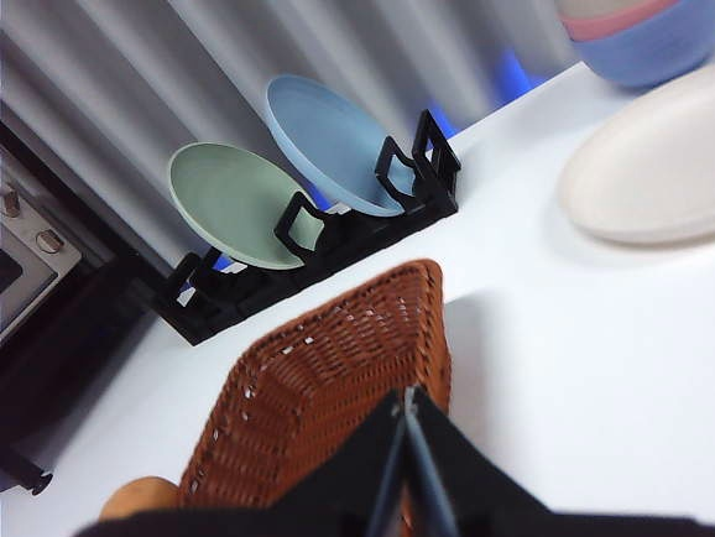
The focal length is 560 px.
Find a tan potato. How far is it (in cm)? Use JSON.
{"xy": [146, 494], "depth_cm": 39.1}
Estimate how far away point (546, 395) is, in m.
0.334
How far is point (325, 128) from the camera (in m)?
0.643
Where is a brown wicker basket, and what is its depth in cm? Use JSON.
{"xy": [303, 386], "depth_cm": 45.8}
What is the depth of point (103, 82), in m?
0.787
